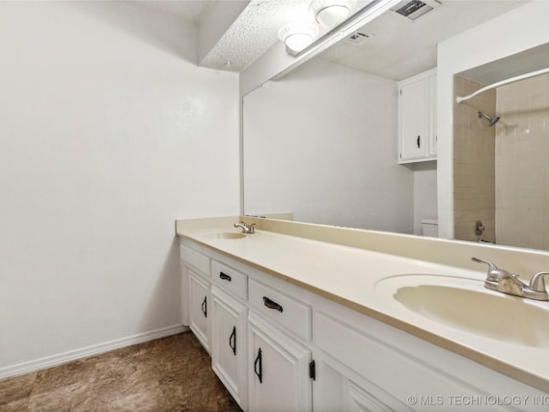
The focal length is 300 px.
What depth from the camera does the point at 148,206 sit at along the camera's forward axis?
6.96 feet

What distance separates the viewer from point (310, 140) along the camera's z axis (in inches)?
73.1

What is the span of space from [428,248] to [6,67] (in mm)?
2420

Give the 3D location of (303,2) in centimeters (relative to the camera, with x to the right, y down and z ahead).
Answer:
(15, -109, 158)

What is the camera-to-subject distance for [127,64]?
2040mm

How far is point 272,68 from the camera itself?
6.80ft

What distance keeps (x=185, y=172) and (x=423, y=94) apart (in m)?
1.66

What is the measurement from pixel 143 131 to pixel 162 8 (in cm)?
89

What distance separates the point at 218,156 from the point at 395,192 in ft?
4.81

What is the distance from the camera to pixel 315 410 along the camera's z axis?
3.03 feet

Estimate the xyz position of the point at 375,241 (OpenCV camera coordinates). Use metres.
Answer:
(0.47, 0.16, 1.37)

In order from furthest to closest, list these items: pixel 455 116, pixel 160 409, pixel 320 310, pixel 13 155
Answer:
pixel 13 155 > pixel 160 409 > pixel 455 116 > pixel 320 310

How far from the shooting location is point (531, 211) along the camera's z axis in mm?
915

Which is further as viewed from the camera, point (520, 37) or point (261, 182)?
point (261, 182)

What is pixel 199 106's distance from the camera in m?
2.28

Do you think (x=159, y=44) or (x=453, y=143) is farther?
(x=159, y=44)

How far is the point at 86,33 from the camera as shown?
1.92m

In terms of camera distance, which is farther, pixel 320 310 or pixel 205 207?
pixel 205 207

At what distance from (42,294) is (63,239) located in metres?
0.35

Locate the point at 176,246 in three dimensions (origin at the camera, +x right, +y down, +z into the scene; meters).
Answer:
(-0.74, 0.31, 2.24)

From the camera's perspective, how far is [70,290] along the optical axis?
6.29 feet

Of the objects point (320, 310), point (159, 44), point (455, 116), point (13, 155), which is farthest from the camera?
point (159, 44)

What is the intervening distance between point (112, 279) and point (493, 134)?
224cm
